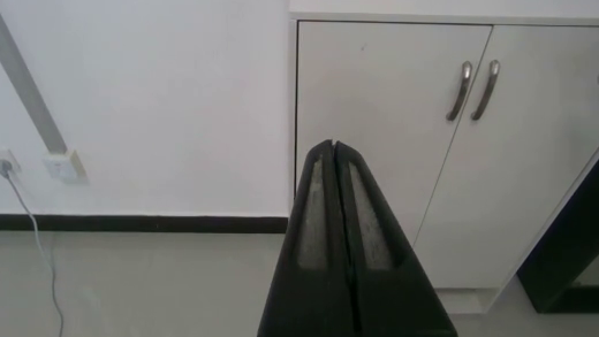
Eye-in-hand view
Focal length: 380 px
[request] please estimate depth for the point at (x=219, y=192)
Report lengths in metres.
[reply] 0.98 m.
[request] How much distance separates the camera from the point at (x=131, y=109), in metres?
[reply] 0.80 m.
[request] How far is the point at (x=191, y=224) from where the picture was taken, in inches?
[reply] 41 in.
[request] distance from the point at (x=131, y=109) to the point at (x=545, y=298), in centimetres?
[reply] 103 cm.
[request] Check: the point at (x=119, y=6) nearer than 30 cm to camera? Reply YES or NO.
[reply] NO.
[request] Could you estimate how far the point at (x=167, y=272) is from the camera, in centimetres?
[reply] 99 cm.
